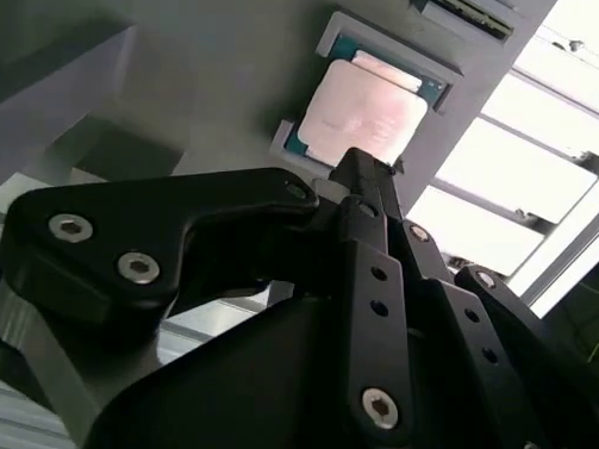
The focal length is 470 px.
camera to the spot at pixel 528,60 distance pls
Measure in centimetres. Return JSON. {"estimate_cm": 18.8}
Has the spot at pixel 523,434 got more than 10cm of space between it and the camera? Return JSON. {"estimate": false}
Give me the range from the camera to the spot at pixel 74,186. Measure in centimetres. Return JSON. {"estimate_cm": 8.3}
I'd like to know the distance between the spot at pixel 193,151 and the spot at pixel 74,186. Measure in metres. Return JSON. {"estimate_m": 0.138}
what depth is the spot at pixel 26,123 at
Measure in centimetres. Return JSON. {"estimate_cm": 13.6}
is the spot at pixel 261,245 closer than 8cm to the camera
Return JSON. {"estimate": false}
